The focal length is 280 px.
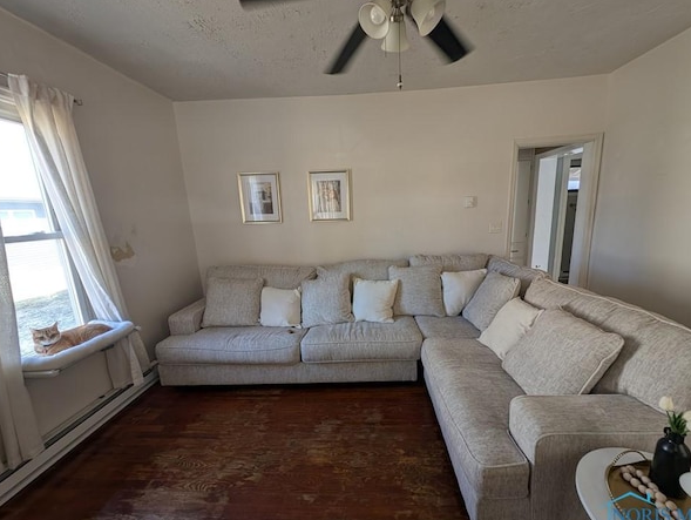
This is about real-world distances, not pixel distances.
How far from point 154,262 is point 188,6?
1.96 m

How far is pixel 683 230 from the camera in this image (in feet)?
6.40

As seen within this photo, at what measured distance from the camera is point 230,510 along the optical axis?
1411 mm

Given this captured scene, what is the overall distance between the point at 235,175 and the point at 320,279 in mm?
1496

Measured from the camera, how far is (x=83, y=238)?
192 cm

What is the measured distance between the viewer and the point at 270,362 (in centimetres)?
225

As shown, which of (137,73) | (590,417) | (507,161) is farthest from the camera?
(507,161)

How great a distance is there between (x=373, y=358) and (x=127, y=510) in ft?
5.26

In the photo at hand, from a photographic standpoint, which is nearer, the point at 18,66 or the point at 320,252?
the point at 18,66

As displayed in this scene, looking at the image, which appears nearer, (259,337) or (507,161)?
(259,337)

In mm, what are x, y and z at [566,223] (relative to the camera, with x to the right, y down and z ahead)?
(3562, -579, 4426)

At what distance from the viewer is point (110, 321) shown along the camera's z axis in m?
2.08

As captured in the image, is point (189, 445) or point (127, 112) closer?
point (189, 445)

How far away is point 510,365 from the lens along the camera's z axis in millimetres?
1571

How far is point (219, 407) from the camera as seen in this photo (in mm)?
2193

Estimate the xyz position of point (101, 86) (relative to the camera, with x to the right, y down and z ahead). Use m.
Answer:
(-1.83, -1.30, 2.24)

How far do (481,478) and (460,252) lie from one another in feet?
7.52

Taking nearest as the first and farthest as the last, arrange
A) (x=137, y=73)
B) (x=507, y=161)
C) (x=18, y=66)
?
(x=18, y=66) → (x=137, y=73) → (x=507, y=161)

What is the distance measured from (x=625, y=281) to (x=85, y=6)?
431cm

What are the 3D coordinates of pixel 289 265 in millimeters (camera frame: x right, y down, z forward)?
(-610, 71, 3143)

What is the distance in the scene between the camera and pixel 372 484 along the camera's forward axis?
58.1 inches

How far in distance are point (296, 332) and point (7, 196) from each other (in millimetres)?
1945

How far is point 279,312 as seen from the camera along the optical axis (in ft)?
8.51
